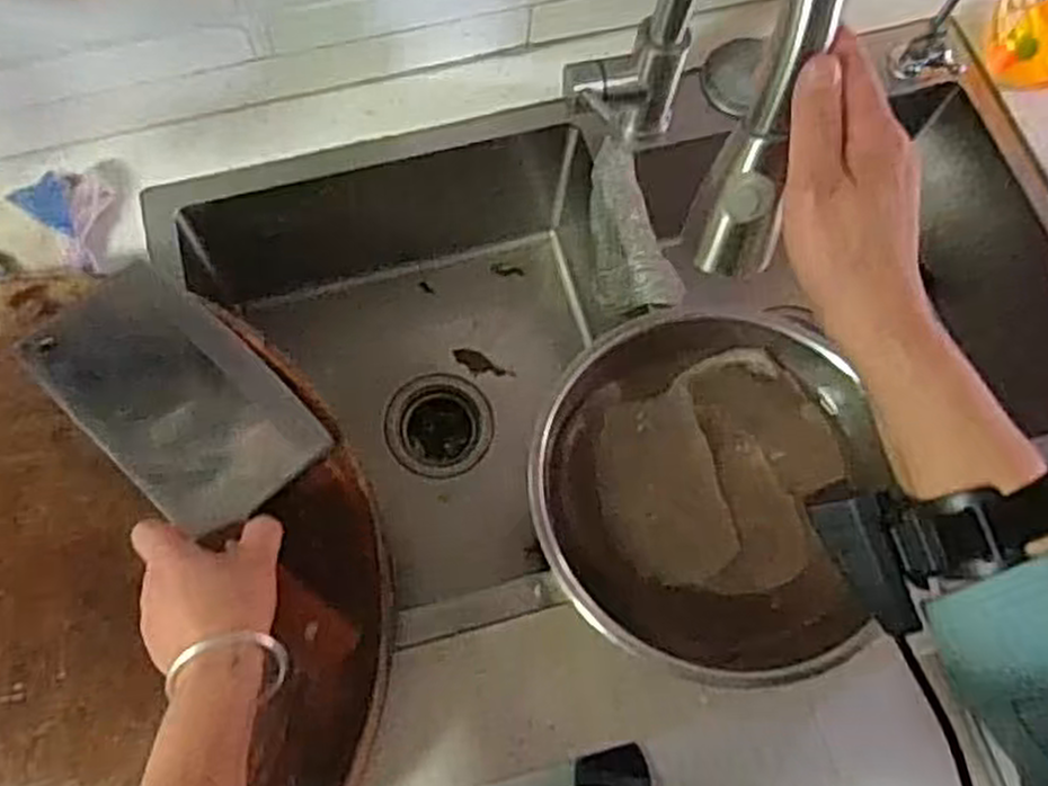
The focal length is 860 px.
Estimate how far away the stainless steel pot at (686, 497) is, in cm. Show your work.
Edges: (707, 312), (707, 683)
Real size ≈ 25.8 cm
Apparent size = 683 - 312 = 371 px
Depth = focal length · real size / apparent size = 860 · 25.8 / 371 = 59.8 cm
